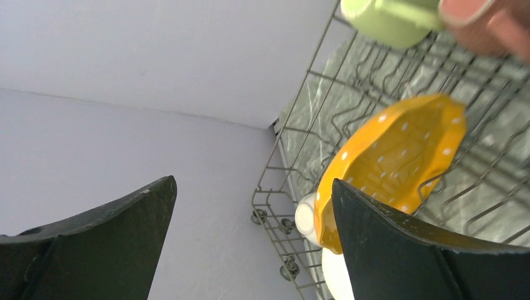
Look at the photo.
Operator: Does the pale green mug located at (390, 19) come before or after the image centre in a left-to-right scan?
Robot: after
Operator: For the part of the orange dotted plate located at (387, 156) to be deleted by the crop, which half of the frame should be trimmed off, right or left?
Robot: right
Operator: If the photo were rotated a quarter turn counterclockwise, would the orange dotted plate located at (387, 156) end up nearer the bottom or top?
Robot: top
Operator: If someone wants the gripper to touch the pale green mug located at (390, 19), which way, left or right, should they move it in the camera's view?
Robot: right
